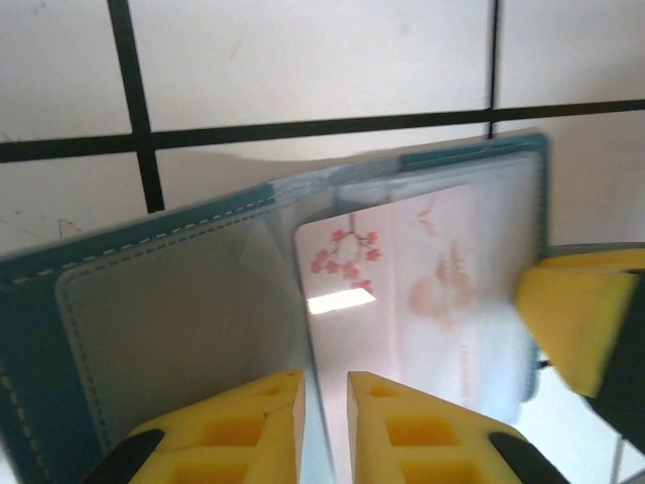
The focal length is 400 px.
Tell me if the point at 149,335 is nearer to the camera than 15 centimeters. yes
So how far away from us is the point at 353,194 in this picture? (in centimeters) 10.2 centimeters
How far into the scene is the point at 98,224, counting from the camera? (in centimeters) 8.7 centimeters
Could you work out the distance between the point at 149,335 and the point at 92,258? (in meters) 0.020 meters
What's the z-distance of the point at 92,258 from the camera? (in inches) 3.2 inches
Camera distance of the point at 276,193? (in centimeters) 9.8 centimeters
